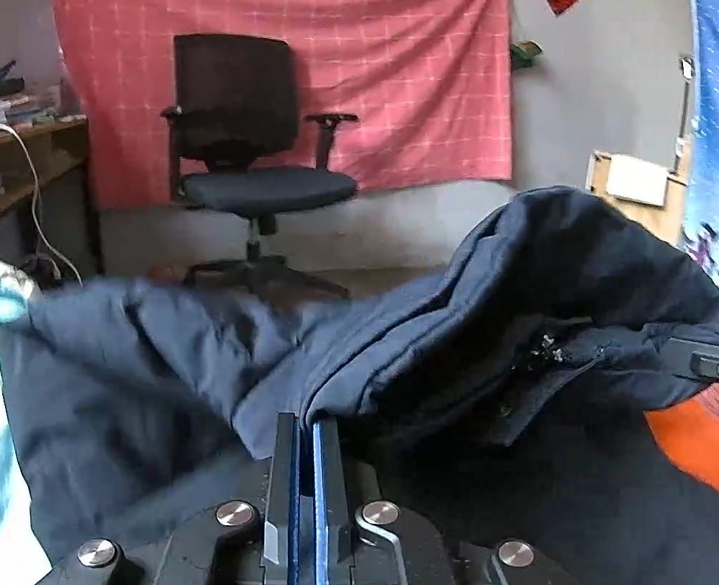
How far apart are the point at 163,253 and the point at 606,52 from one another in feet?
8.19

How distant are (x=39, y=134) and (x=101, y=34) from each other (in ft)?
2.10

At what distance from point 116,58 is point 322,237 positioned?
1110mm

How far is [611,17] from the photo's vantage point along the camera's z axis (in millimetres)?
1837

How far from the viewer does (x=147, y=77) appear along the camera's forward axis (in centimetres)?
129.8

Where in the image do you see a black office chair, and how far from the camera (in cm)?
[255, 151], 147.2 cm

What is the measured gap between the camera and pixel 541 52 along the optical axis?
1762 millimetres

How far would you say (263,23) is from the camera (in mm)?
1389

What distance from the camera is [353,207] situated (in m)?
1.87

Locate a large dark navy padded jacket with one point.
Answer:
[168, 360]

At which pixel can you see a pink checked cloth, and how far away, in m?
(370, 65), 1.616 m

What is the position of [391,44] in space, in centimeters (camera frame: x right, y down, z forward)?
(15.9, -101.1, 160.6)

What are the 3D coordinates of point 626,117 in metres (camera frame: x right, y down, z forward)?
(1.575, -1.005, 2.074)

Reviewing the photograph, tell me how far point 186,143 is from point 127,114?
11.59 inches

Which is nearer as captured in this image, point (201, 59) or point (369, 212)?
point (201, 59)

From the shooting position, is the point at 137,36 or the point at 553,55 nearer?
the point at 137,36

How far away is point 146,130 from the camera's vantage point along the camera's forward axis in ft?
4.49

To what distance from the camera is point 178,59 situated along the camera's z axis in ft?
3.93

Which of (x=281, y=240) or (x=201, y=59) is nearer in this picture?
(x=201, y=59)

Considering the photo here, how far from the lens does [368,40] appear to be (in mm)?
1567
